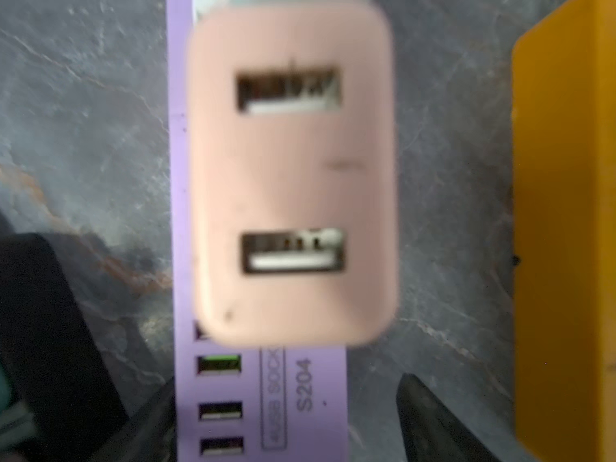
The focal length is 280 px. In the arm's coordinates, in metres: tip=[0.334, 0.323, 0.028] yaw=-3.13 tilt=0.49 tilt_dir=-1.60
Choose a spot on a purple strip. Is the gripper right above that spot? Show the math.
Purple strip: pixel (303, 460)
Spot straight below the gripper: (289, 392)
Offset right in the picture ≈ 0.003 m
Offset up in the picture ≈ -0.010 m
Picture right, in the arm's axes = (cos(yaw), sin(yaw)) = (cos(-3.13), sin(-3.13)) = (-1.000, -0.012)
Picture up, in the arm's axes = (-sin(yaw), cos(yaw)) = (0.012, -1.000)
Move = offset right * picture right + offset up * picture up = 0.003 * (-1.000, -0.012) + (-0.010) * (0.012, -1.000) = (-0.003, 0.010) m
New position = tip + move = (0.334, 0.323) + (-0.003, 0.010) = (0.331, 0.333) m
Distance to move = sqrt((-0.003)^2 + 0.010^2) = 0.010 m
Lined up (within 0.02 m)? 0.010 < 0.02, so yes
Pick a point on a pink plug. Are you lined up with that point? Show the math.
Pink plug: pixel (292, 177)
Spot straight below the gripper: (289, 392)
Offset right in the picture ≈ -0.001 m
Offset up in the picture ≈ 0.055 m
Picture right, in the arm's axes = (cos(yaw), sin(yaw)) = (cos(-3.13), sin(-3.13)) = (-1.000, -0.012)
Picture up, in the arm's axes = (-sin(yaw), cos(yaw)) = (0.012, -1.000)
Move = offset right * picture right + offset up * picture up = -0.001 * (-1.000, -0.012) + 0.055 * (0.012, -1.000) = (0.002, -0.055) m
New position = tip + move = (0.334, 0.323) + (0.002, -0.055) = (0.336, 0.268) m
Distance to move = sqrt(0.002^2 + (-0.055)^2) = 0.055 m
Lined up (within 0.02 m)? 0.055 >= 0.02, so no
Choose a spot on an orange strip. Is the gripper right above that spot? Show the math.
Orange strip: pixel (573, 253)
Spot straight below the gripper: (289, 392)
Offset right in the picture ≈ 0.091 m
Offset up in the picture ≈ 0.044 m
Picture right, in the arm's axes = (cos(yaw), sin(yaw)) = (cos(-3.13), sin(-3.13)) = (-1.000, -0.012)
Picture up, in the arm's axes = (-sin(yaw), cos(yaw)) = (0.012, -1.000)
Move = offset right * picture right + offset up * picture up = 0.091 * (-1.000, -0.012) + 0.044 * (0.012, -1.000) = (-0.090, -0.045) m
New position = tip + move = (0.334, 0.323) + (-0.090, -0.045) = (0.244, 0.278) m
Distance to move = sqrt((-0.090)^2 + (-0.045)^2) = 0.101 m
Lined up (within 0.02 m)? 0.101 >= 0.02, so no
